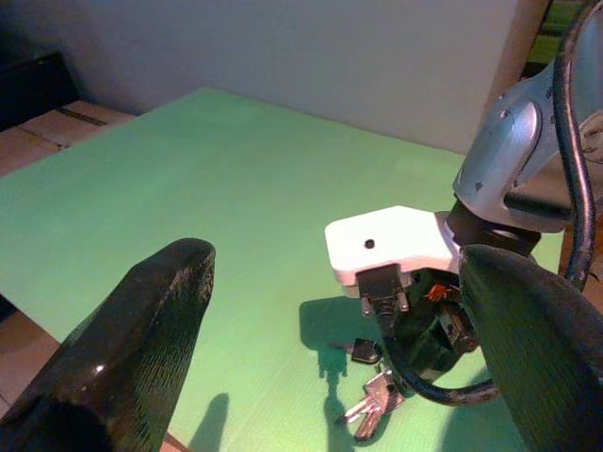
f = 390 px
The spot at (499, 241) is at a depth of 19.5 cm.
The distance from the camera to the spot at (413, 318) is 23.5 cm.
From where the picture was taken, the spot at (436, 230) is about 21.5 cm away.
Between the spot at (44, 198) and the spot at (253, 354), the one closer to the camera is the spot at (253, 354).
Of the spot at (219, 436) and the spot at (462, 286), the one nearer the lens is the spot at (462, 286).
